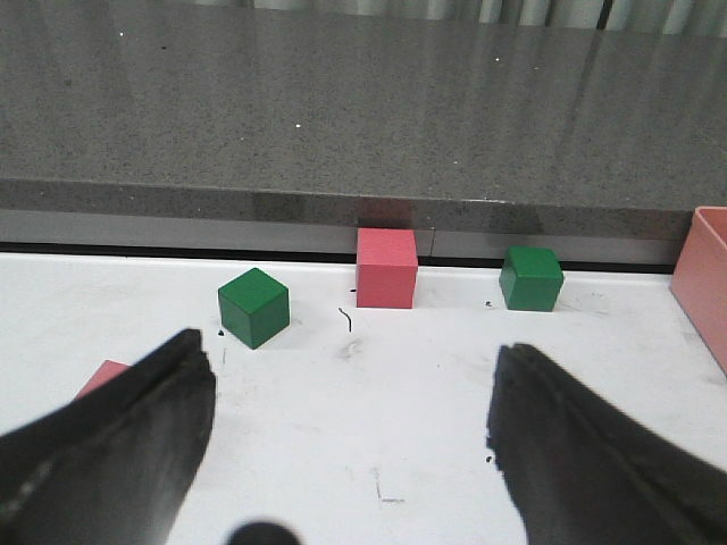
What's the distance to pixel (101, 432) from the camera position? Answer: roughly 2.9 in
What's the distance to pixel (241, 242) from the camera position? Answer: roughly 24.7 in
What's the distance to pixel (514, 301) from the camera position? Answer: roughly 23.0 in
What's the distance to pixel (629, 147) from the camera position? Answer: roughly 27.5 in
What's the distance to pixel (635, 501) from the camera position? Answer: roughly 2.8 in
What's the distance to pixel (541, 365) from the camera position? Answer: roughly 3.9 in
